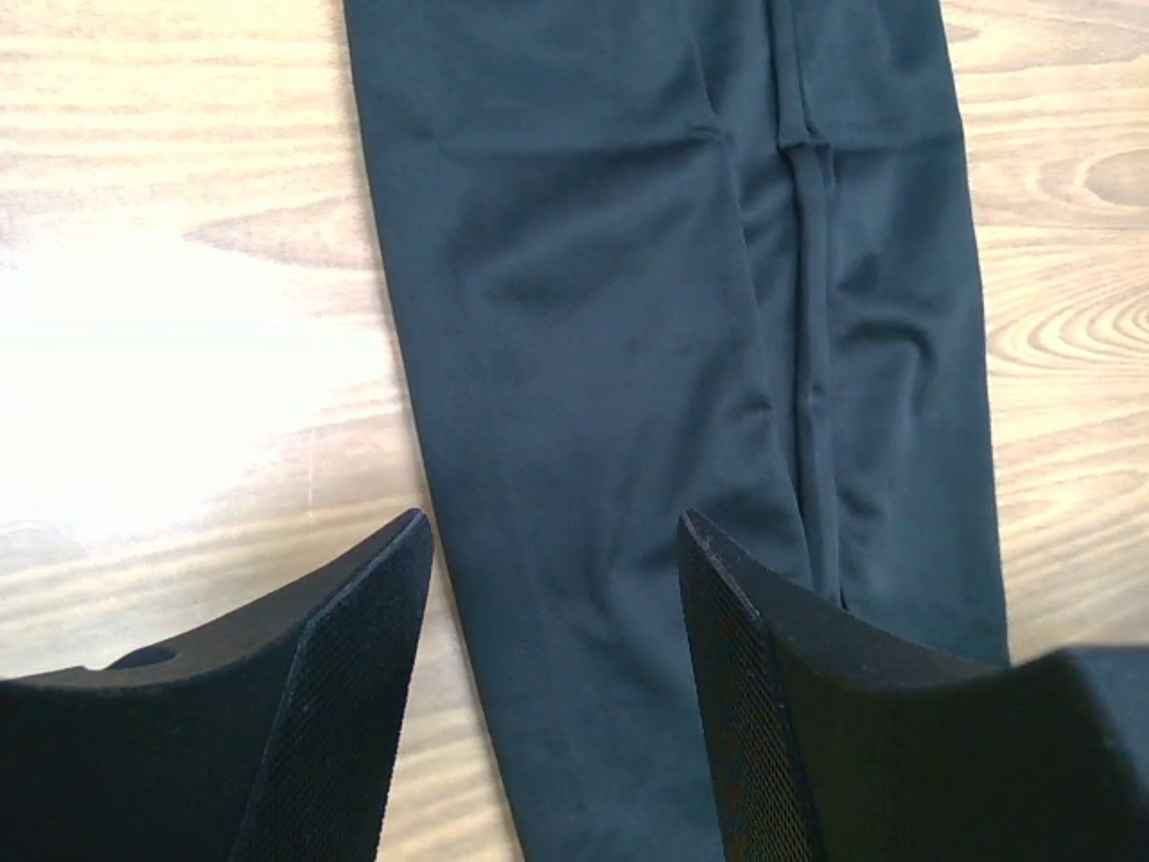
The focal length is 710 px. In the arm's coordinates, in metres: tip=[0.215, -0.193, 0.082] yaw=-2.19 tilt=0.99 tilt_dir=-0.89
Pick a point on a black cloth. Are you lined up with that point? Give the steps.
Black cloth: at (675, 228)
Going straight down, the gripper lands at: (472, 514)
Gap right in the image ≈ 0.068 m
Gap up in the image ≈ 0.095 m
Image right, in the arm's axes = (cos(yaw), sin(yaw)) = (cos(-2.19), sin(-2.19)) = (-0.580, -0.814)
Image up, in the arm's axes = (-sin(yaw), cos(yaw)) = (0.814, -0.580)
Move = gap right · image right + gap up · image up = 0.068 · (-0.580, -0.814) + 0.095 · (0.814, -0.580) = (0.038, -0.110) m
New position = tip + move = (0.215, -0.193) + (0.038, -0.110) = (0.253, -0.303) m
Length of the move = √(0.038² + (-0.110)²) = 0.116 m
Lined up (within 0.02 m)? 0.116 ≥ 0.02, so no
